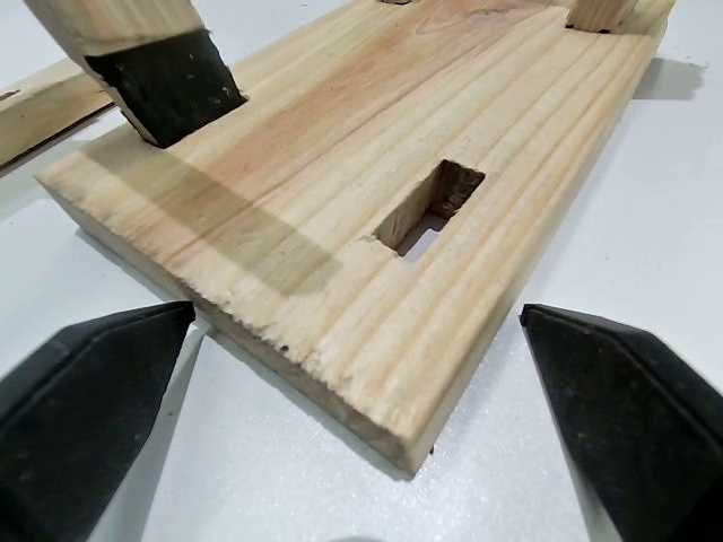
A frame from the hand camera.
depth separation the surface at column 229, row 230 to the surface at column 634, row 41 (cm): 4.7
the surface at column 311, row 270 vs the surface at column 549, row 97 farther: surface at column 549, row 97
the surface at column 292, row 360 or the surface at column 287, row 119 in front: surface at column 292, row 360
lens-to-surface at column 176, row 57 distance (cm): 11.1
